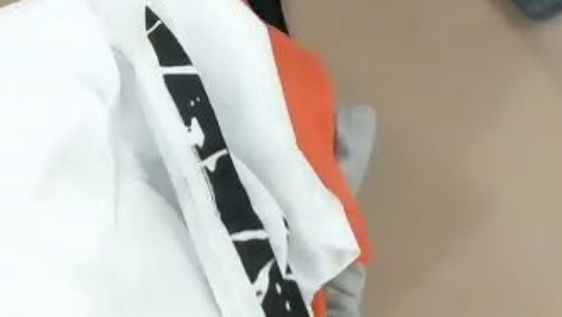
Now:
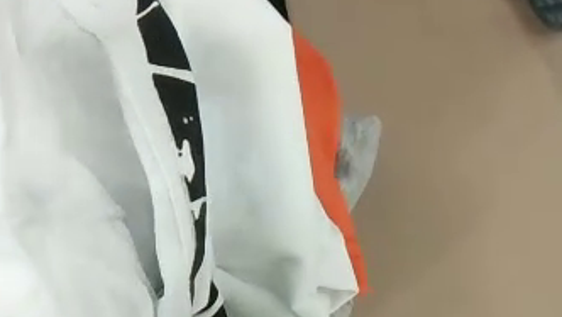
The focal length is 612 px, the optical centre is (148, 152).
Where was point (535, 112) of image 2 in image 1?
[529, 99]
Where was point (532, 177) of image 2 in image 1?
[534, 160]
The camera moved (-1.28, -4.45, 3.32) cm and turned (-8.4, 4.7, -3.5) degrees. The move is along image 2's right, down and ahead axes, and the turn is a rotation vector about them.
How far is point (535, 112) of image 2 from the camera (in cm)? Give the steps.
Same point in image 1: (529, 99)
Lens distortion: too large to triangulate
Depth by eye ≈ 30.4 cm
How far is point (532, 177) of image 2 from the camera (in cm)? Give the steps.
Same point in image 1: (534, 160)
Lens distortion: too large to triangulate
Depth by eye ≈ 30.7 cm
